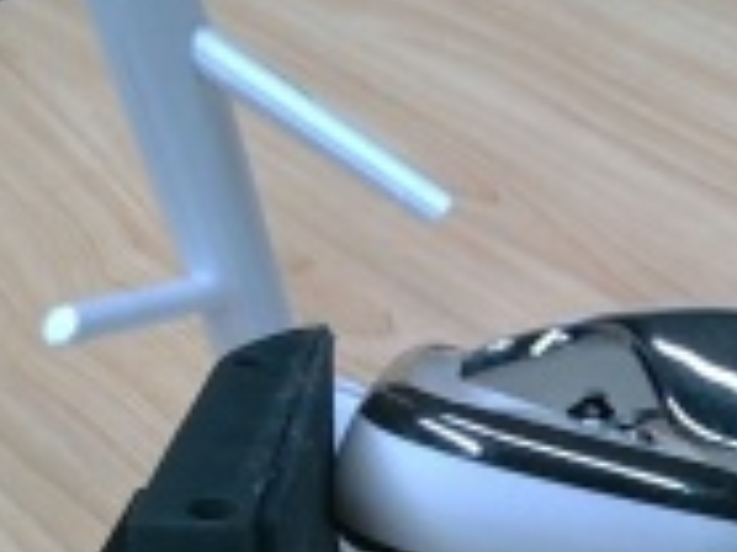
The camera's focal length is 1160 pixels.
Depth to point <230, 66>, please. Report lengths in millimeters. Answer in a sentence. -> The distance between the lens and point <230, 66> is 210 millimeters.
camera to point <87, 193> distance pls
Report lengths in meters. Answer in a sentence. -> In this image, the depth of point <87, 193> is roughly 0.419 meters.
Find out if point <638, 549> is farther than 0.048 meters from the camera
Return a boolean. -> true
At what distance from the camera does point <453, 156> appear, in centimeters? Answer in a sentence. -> Point <453, 156> has a depth from the camera of 40.0 centimeters.
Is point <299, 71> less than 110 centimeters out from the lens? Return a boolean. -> true
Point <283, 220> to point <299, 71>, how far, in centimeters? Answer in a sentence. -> The actual distance between point <283, 220> and point <299, 71> is close to 8.5 centimeters.
